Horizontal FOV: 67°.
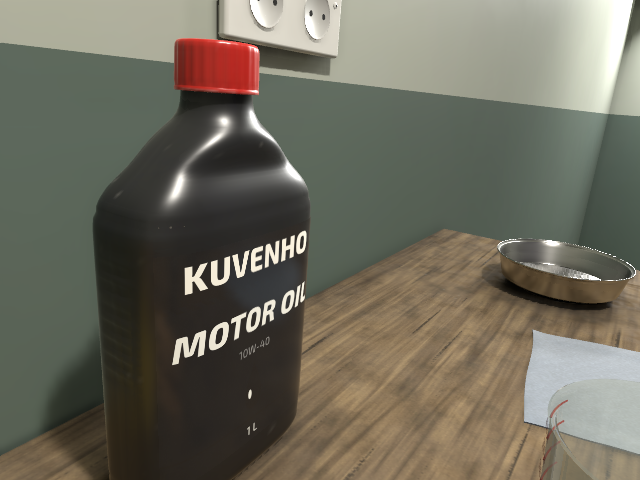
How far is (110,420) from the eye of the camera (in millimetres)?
233

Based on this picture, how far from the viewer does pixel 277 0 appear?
36.6 cm

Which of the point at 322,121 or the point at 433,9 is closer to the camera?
the point at 322,121

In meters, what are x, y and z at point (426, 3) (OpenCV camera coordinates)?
(0.133, -0.295, 0.602)

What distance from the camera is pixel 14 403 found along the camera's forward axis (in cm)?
27.7

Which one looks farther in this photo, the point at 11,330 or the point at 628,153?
the point at 628,153

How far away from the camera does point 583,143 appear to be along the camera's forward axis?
7.716 ft

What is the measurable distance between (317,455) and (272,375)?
0.061m

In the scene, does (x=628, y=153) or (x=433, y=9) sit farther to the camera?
(x=628, y=153)

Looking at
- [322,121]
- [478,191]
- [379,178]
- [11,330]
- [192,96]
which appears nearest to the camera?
[192,96]

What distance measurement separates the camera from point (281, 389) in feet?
0.930

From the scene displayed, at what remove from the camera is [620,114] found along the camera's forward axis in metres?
3.139

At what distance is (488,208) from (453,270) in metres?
0.511

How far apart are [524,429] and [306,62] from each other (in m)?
0.340

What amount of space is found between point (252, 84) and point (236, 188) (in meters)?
0.049

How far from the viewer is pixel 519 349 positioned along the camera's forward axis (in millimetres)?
435

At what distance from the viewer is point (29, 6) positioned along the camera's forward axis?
0.239m

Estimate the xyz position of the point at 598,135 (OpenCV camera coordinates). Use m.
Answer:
(1.683, -0.632, 2.915)

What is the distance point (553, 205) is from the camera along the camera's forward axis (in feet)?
6.407

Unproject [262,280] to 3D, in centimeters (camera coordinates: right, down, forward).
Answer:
(-2.9, 2.1, 24.4)

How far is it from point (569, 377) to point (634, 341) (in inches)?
4.96

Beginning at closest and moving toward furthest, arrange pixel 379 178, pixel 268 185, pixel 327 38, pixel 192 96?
pixel 192 96 < pixel 268 185 < pixel 327 38 < pixel 379 178

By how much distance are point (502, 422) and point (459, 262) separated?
1.151 feet
